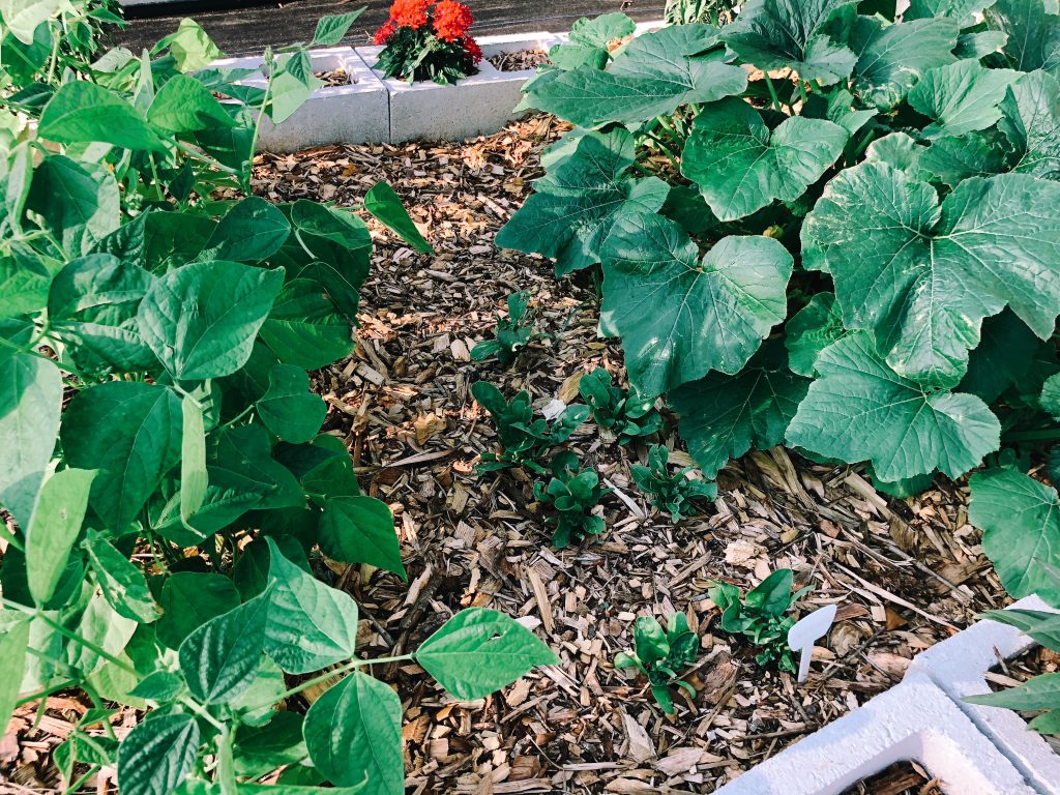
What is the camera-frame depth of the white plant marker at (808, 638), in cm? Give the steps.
Edges: (835, 604), (798, 681)
True size across the line of sight ≈ 16.5 cm
Size in the image = √((835 − 798)² + (681 − 604)²) = 85 px
Focal length ≈ 840 px
Distance = focal length × true size / size in the image = 840 × 16.5 / 85 = 163.1 cm
